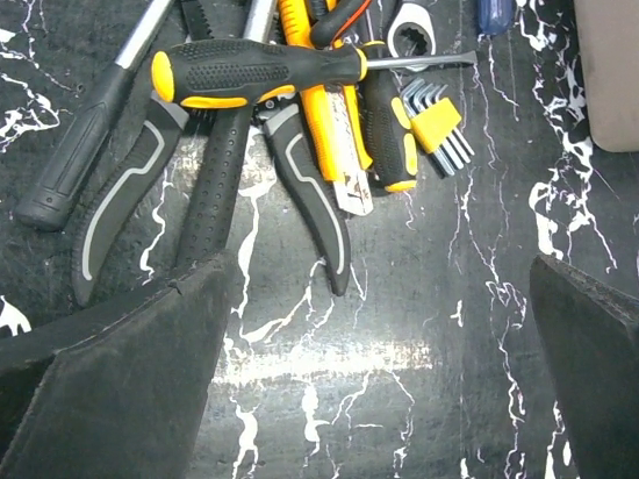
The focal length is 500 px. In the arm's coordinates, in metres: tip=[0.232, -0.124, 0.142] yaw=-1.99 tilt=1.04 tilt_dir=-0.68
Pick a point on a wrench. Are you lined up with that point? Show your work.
Wrench: pixel (413, 19)
Spot straight below the gripper: (284, 261)
Offset right in the picture ≈ 0.069 m
Offset up in the picture ≈ 0.142 m
Picture right, in the arm's axes = (cos(yaw), sin(yaw)) = (cos(-1.99), sin(-1.99)) = (-0.407, -0.913)
Picture up, in the arm's axes = (-sin(yaw), cos(yaw)) = (0.913, -0.407)
Move = offset right × picture right + offset up × picture up = 0.069 × (-0.407, -0.913) + 0.142 × (0.913, -0.407) = (0.102, -0.121) m
New position = tip + move = (0.232, -0.124) + (0.102, -0.121) = (0.334, -0.245) m
Length of the move = √(0.102² + (-0.121)²) = 0.158 m
Lined up (within 0.02 m)? 0.158 ≥ 0.02, so no
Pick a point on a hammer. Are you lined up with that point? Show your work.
Hammer: pixel (43, 211)
Spot straight below the gripper: (284, 261)
Offset right in the picture ≈ -0.108 m
Offset up in the picture ≈ 0.022 m
Picture right, in the arm's axes = (cos(yaw), sin(yaw)) = (cos(-1.99), sin(-1.99)) = (-0.407, -0.913)
Picture up, in the arm's axes = (-sin(yaw), cos(yaw)) = (0.913, -0.407)
Move = offset right × picture right + offset up × picture up = -0.108 × (-0.407, -0.913) + 0.022 × (0.913, -0.407) = (0.064, 0.090) m
New position = tip + move = (0.232, -0.124) + (0.064, 0.090) = (0.296, -0.034) m
Length of the move = √(0.064² + 0.090²) = 0.110 m
Lined up (within 0.02 m)? 0.110 ≥ 0.02, so no
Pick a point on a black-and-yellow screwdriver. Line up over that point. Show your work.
Black-and-yellow screwdriver: pixel (217, 72)
Spot straight below the gripper: (284, 261)
Offset right in the picture ≈ -0.042 m
Offset up in the picture ≈ 0.078 m
Picture right, in the arm's axes = (cos(yaw), sin(yaw)) = (cos(-1.99), sin(-1.99)) = (-0.407, -0.913)
Picture up, in the arm's axes = (-sin(yaw), cos(yaw)) = (0.913, -0.407)
Move = offset right × picture right + offset up × picture up = -0.042 × (-0.407, -0.913) + 0.078 × (0.913, -0.407) = (0.088, 0.007) m
New position = tip + move = (0.232, -0.124) + (0.088, 0.007) = (0.320, -0.117) m
Length of the move = √(0.088² + 0.007²) = 0.088 m
Lined up to begin with (within 0.02 m)? 0.088 ≥ 0.02, so no
